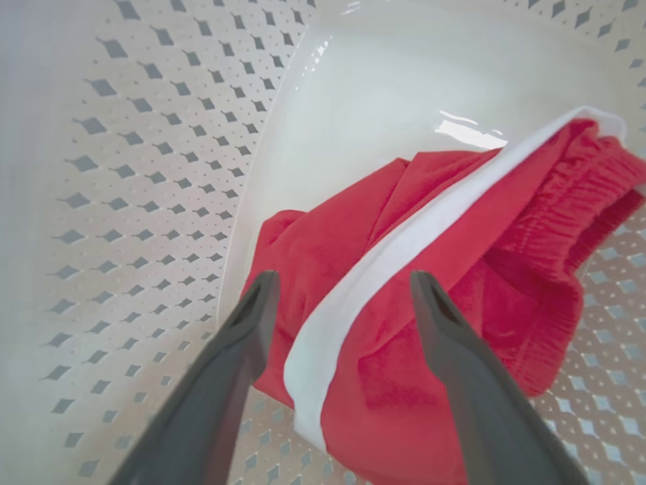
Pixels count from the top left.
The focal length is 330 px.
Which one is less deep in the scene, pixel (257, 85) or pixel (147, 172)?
Pixel (147, 172).
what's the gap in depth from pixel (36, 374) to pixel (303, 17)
Approx. 6.8 centimetres.
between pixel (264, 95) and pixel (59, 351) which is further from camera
Pixel (264, 95).
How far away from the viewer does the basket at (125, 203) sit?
Approx. 16.6 centimetres.
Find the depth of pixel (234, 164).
Approx. 22.9 centimetres.
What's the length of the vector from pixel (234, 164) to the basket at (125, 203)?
Approx. 8.0 centimetres.
